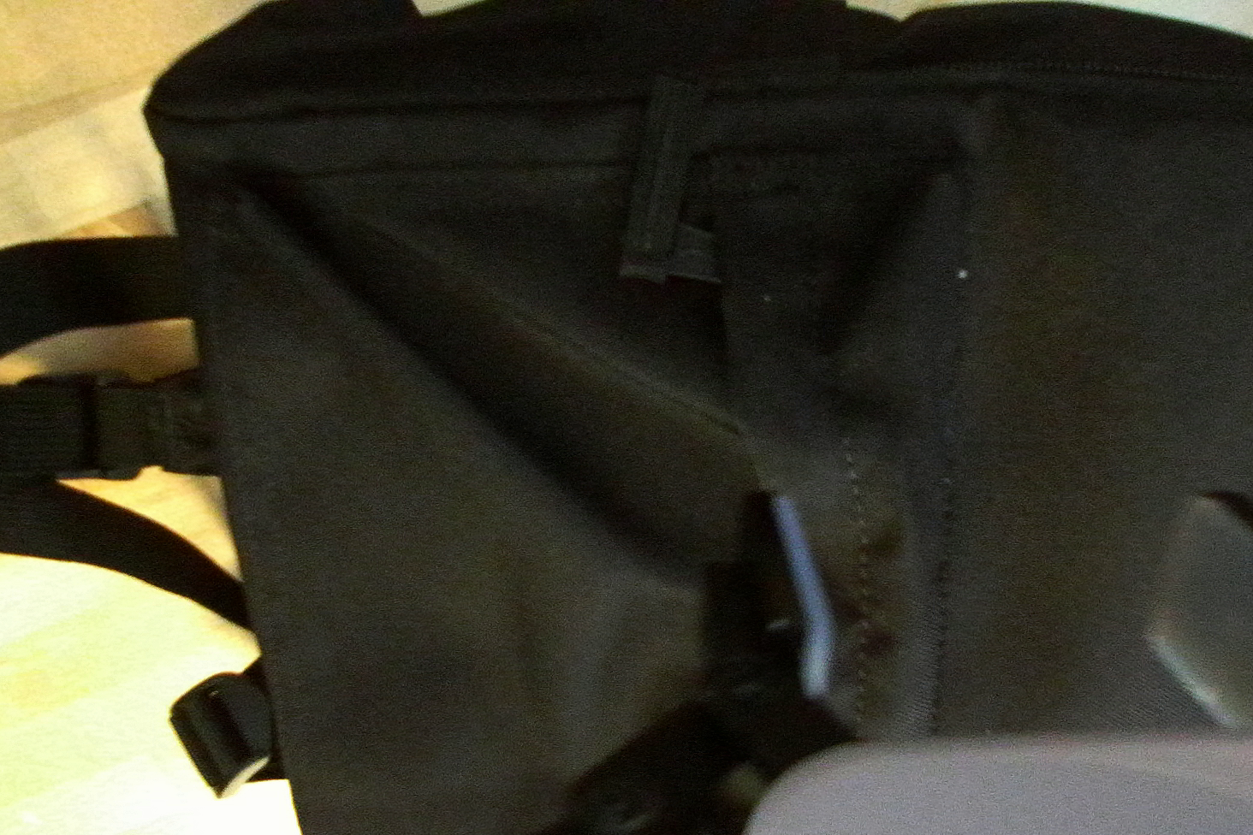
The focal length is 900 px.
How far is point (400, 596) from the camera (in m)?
0.28
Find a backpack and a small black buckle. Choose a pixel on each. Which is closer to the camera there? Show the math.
Backpack: at (816, 389), depth ~ 24.8 cm
Small black buckle: at (223, 710), depth ~ 29.3 cm
Comparison: 24.8 < 29.3
Answer: backpack
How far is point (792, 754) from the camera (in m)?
0.10
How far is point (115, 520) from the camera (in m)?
0.30
